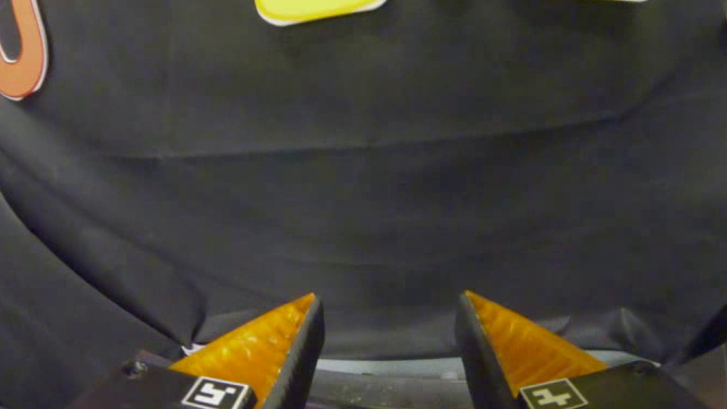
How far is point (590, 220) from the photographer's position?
0.503 m

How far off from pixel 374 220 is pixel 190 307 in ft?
2.499

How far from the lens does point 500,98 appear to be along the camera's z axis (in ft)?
1.055

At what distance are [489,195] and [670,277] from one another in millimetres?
659

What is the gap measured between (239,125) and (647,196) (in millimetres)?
632

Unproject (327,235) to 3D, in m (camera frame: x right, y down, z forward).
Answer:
(-0.057, 0.056, 0.554)

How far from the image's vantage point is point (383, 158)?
402 millimetres

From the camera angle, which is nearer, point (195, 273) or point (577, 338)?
point (195, 273)

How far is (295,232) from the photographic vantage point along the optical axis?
0.555 m

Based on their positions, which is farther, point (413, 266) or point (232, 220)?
point (413, 266)

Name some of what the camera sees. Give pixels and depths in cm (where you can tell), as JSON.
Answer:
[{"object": "washing machine", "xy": [388, 403]}, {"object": "black cloth wall", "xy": [388, 179], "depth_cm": 43.1}]

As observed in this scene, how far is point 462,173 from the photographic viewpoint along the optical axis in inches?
16.40

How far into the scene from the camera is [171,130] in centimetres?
39.2

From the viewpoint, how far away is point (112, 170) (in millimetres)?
468

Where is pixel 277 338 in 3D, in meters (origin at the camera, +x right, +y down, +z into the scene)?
(-0.032, 0.056, 0.116)

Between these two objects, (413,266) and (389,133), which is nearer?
(389,133)

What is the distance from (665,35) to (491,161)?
0.283 m

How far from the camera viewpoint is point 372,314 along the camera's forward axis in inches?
34.20
